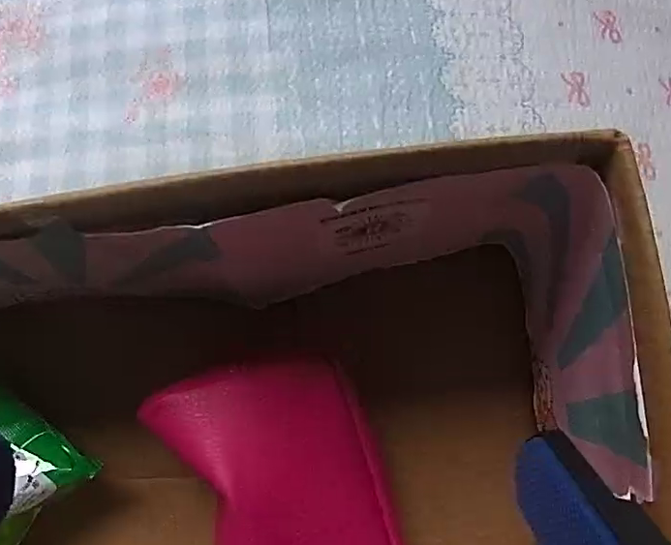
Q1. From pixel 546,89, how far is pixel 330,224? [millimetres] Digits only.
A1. 134

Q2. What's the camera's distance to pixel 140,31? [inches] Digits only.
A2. 9

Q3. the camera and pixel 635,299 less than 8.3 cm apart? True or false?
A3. False.

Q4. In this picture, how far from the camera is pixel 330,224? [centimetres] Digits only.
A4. 15

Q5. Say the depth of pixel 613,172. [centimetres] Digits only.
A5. 12

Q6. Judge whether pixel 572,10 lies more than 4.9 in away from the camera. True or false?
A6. True.

